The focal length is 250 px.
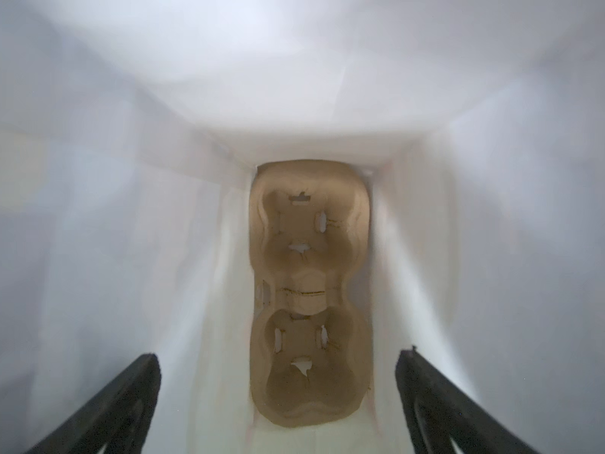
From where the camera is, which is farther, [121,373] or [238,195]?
[238,195]

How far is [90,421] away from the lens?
0.059m

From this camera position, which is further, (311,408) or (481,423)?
(311,408)

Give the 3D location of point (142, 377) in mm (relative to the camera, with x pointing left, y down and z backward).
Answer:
(53, 46, -80)

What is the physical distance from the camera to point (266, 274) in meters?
0.220

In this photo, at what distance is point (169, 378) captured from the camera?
0.115m

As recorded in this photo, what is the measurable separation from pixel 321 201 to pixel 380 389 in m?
0.161

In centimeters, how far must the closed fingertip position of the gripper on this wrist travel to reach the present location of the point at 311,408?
16.6

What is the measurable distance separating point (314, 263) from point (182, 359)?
0.138m

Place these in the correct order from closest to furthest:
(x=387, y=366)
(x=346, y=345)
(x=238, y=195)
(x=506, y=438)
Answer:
(x=506, y=438) → (x=238, y=195) → (x=387, y=366) → (x=346, y=345)

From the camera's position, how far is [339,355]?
24.7cm

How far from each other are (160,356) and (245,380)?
0.392ft

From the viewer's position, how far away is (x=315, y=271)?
0.772ft

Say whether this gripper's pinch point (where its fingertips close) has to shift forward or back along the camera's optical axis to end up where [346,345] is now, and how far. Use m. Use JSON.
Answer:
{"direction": "forward", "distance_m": 0.146}

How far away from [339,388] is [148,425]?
19.1 centimetres

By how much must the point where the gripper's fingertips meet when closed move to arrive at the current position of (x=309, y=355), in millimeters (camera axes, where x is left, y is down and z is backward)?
(-17, 71, -163)

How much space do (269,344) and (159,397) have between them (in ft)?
0.435

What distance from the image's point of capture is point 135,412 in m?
0.077

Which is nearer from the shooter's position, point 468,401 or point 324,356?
point 468,401

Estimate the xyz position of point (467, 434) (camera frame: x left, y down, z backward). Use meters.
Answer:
(-0.039, 0.047, -0.067)

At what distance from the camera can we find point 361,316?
0.244 meters

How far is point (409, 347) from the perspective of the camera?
19.0 cm

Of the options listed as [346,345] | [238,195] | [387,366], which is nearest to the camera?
[238,195]

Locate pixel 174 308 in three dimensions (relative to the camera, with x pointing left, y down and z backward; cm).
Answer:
(6.3, 3.7, -11.9)

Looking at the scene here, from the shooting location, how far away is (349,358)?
0.236m

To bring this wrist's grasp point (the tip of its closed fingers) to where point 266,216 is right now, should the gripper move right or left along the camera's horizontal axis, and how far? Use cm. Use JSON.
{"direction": "left", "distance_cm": 2.1}
